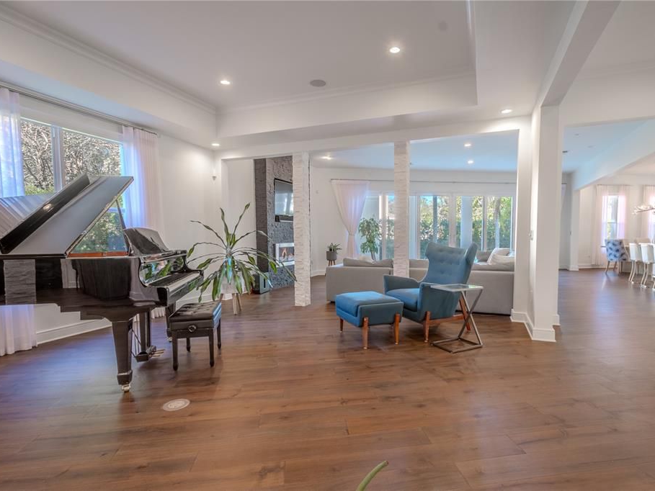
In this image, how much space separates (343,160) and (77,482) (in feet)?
24.0

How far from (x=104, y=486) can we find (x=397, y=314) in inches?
106

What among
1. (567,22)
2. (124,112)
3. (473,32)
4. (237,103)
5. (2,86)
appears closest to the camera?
(567,22)

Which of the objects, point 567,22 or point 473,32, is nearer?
point 567,22

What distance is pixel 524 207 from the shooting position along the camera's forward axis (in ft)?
13.4

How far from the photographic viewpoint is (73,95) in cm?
350

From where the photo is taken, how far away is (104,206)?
258cm

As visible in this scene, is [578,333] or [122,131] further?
[122,131]

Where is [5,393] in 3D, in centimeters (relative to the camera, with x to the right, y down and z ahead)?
(-251, 116, 248)

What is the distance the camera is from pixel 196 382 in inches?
102

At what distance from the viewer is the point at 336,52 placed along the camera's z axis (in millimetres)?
3334

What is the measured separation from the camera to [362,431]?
1.89m

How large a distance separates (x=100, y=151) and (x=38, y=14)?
67.0 inches

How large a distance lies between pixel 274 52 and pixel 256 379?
3.28 metres

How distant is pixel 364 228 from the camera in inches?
353

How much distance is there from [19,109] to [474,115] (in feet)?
17.3

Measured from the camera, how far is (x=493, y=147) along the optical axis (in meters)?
6.59

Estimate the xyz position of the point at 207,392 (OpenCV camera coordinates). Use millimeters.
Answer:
(-927, 1145, 2434)

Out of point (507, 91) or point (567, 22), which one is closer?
point (567, 22)

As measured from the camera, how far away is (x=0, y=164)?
317cm

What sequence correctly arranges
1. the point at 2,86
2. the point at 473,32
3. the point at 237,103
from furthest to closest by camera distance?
the point at 237,103, the point at 2,86, the point at 473,32

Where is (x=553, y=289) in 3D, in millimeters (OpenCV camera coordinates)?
(2576, 507, 3435)

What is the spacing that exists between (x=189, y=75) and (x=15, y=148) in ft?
6.46
